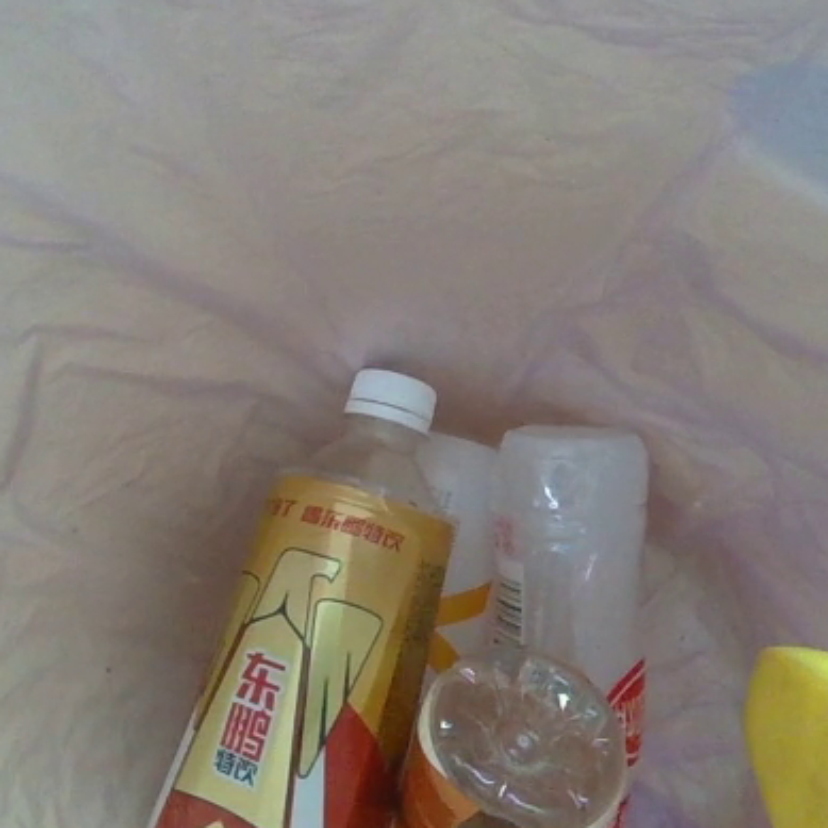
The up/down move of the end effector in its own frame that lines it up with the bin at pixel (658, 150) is 4.7 cm up.
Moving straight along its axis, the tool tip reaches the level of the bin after 7.7 cm.
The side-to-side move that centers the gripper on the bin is 5.1 cm to the right.
